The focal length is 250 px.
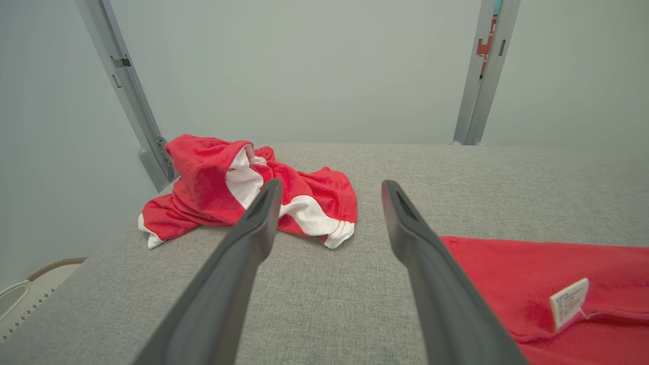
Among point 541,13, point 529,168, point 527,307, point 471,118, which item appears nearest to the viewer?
point 527,307

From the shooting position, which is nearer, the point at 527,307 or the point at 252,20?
the point at 527,307

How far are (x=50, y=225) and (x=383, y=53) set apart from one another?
874 mm

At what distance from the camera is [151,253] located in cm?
24.9

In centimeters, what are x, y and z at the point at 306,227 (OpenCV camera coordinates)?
(-1.6, 4.9, 23.2)

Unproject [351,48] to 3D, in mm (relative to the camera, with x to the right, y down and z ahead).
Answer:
(70, -316, 616)

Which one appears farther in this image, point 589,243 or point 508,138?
point 508,138

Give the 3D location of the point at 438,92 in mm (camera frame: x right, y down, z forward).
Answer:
(296, -214, 635)

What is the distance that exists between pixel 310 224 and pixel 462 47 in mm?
595

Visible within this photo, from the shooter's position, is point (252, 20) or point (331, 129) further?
point (331, 129)

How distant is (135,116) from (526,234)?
0.930m

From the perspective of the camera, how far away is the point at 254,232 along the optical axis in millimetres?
78

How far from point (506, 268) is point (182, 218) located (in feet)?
1.019

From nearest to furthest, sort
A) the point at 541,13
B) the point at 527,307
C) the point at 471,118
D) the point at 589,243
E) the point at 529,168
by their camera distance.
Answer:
the point at 527,307, the point at 589,243, the point at 529,168, the point at 541,13, the point at 471,118

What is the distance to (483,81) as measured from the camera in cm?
60.7

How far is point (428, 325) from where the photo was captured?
0.064 meters

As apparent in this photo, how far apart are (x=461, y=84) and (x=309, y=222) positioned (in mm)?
593

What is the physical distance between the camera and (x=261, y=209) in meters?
0.088

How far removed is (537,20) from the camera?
1.703 feet

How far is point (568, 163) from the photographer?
1.087 ft

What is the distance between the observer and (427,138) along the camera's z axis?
27.81 inches

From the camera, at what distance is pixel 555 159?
0.348 metres

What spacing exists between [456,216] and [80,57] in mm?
831
